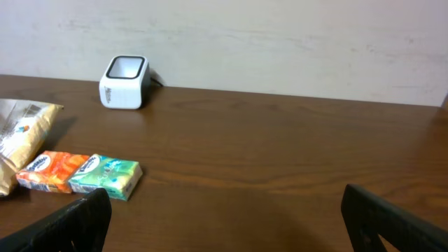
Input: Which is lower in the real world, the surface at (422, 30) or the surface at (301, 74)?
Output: The surface at (301, 74) is lower.
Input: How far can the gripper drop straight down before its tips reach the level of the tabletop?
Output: The tips are 0.161 meters up.
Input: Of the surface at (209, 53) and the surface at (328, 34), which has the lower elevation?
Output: It's the surface at (209, 53).
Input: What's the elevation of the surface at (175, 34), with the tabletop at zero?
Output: It's 0.137 meters up.
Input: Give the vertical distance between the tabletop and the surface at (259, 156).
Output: It's 0.000 meters up.
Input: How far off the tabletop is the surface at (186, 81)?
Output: Its height is 0.020 meters.
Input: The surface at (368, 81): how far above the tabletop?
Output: Its height is 0.053 meters.
